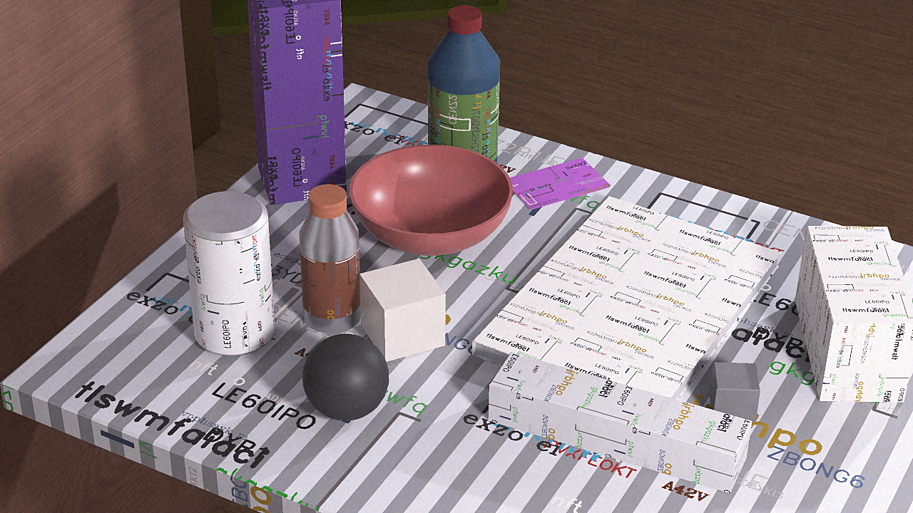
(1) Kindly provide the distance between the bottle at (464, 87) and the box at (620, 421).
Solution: Around 0.40 m.
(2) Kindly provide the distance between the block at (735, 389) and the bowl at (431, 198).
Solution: Around 0.38 m.
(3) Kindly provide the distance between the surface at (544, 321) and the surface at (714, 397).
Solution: Around 0.16 m.
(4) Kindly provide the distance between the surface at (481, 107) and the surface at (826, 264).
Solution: Around 0.36 m.
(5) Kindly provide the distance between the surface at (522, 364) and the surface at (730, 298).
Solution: Around 0.21 m.
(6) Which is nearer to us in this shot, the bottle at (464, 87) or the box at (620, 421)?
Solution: The box.
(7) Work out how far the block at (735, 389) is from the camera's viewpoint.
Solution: Around 1.35 m.
